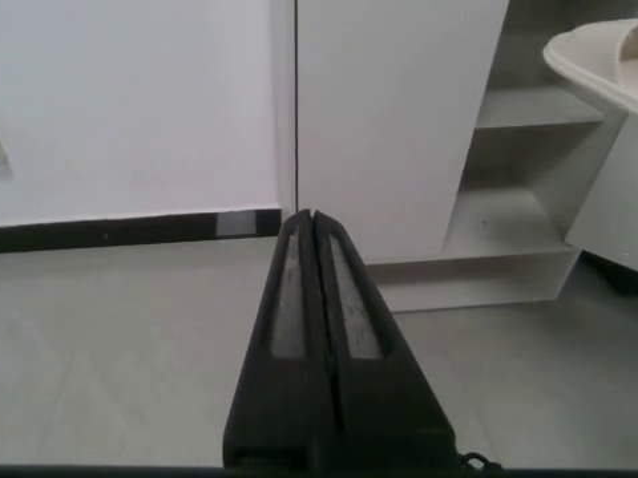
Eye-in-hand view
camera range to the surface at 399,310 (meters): 0.742
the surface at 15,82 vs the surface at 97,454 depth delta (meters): 0.087
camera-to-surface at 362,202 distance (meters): 0.574
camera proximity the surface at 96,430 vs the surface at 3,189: surface at 96,430
